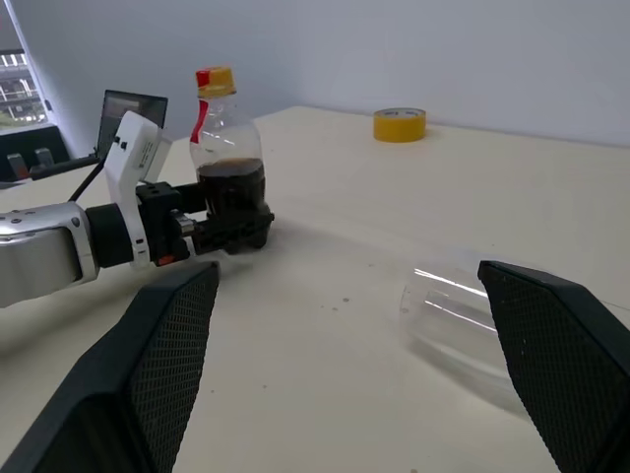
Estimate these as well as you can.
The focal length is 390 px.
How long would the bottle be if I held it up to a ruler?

Maybe 116 mm.

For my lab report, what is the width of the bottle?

60 mm or so.

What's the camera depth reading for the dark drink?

Looks like 323 mm.

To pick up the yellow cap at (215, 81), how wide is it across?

Best guess: 27 mm.

